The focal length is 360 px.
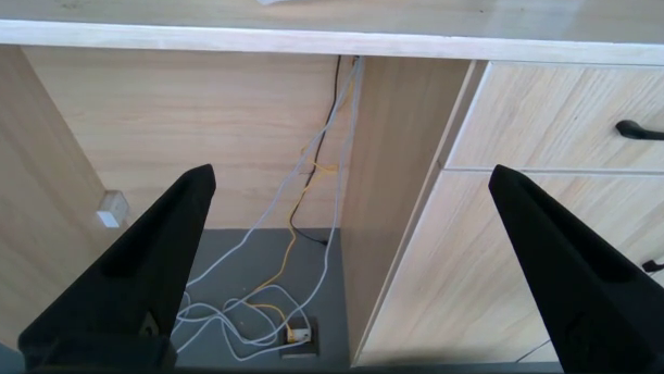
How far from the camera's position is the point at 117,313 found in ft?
0.245

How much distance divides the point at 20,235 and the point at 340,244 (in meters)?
0.842

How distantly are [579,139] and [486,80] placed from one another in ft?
0.507

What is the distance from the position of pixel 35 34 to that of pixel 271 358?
0.941m

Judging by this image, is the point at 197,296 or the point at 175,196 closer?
the point at 175,196

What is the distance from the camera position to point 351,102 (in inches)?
34.00

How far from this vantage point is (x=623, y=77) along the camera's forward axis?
329 millimetres

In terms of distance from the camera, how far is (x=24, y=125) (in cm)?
77.3

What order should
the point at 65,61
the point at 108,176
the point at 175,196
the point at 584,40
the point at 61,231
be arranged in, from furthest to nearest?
1. the point at 108,176
2. the point at 61,231
3. the point at 65,61
4. the point at 584,40
5. the point at 175,196

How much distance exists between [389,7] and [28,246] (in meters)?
0.925

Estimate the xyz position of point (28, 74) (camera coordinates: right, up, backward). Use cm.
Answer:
(-66.5, 24.7, -78.0)

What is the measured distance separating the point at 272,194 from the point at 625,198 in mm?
858

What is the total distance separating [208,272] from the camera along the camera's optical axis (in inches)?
44.53

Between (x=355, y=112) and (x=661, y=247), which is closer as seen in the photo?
(x=661, y=247)

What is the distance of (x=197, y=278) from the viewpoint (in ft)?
3.686

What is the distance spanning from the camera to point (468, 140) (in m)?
0.381

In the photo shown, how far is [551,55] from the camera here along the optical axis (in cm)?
30.6

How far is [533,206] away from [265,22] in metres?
0.257

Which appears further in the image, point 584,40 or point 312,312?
point 312,312

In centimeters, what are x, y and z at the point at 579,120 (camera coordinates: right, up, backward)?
(25.3, 6.8, -36.8)

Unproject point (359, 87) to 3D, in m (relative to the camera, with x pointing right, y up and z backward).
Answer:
(0.061, 0.224, -0.815)

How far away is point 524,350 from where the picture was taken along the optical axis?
2.897 feet

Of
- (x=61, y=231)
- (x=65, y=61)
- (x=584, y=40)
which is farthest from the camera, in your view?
(x=61, y=231)
